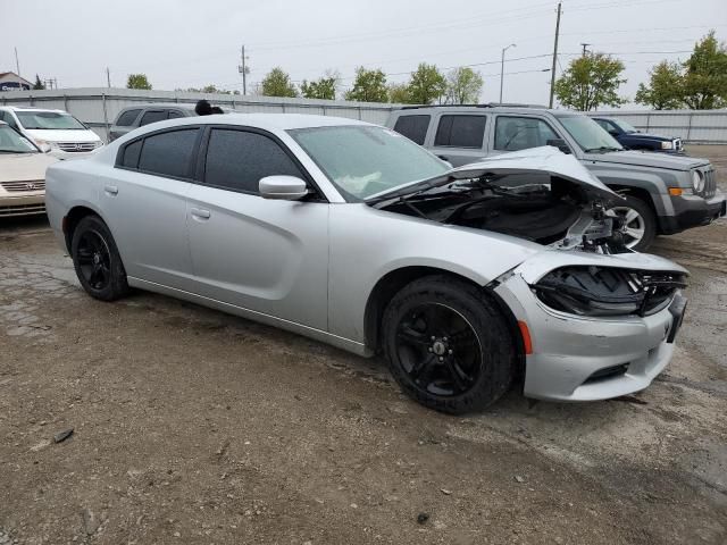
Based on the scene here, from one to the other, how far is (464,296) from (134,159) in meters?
3.08

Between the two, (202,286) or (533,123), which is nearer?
(202,286)

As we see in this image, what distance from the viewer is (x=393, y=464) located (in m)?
2.65

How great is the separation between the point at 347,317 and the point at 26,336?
8.33 feet

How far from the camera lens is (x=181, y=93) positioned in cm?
2711

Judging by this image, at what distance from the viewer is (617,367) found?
2828 mm

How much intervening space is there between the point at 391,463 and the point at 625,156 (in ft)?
19.2

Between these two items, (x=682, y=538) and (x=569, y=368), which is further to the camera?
(x=569, y=368)

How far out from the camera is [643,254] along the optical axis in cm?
333

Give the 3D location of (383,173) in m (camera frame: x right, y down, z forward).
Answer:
(0.13, -0.67, 3.84)

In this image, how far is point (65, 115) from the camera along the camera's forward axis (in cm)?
1512

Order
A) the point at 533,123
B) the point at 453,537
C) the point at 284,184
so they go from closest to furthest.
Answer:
the point at 453,537 → the point at 284,184 → the point at 533,123

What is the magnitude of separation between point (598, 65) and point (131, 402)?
2220 inches

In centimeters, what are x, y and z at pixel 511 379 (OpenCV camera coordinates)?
(75, 54, 287)

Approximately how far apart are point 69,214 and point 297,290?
2651 mm

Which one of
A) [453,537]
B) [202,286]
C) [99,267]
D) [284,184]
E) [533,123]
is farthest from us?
[533,123]

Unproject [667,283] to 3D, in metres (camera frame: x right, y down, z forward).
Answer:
(1.57, 0.06, 2.94)

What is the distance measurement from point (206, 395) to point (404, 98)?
61.9m

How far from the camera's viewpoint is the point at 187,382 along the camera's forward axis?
346cm

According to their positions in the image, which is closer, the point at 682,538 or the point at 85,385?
the point at 682,538

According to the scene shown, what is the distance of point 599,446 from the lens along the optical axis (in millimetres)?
2818

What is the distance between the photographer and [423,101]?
59812mm

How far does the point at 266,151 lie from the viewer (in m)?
3.75
